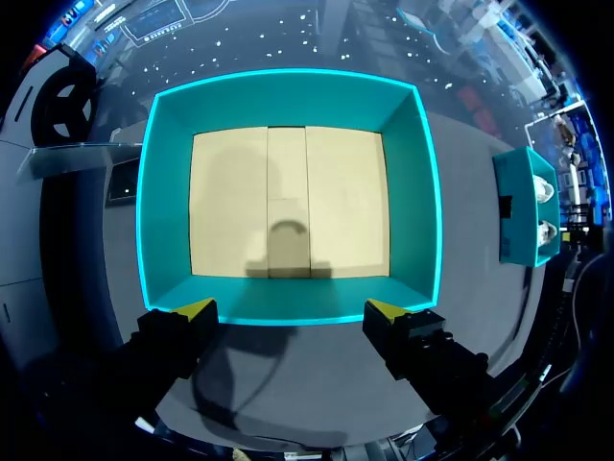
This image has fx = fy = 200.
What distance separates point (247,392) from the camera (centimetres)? 33.6 centimetres.
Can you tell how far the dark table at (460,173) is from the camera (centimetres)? 34.5 centimetres.
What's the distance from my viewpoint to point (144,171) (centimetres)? 19.2 centimetres.
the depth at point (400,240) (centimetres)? 29.9 centimetres.
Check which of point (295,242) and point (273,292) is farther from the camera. Point (295,242).
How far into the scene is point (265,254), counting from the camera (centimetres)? 32.9 centimetres.
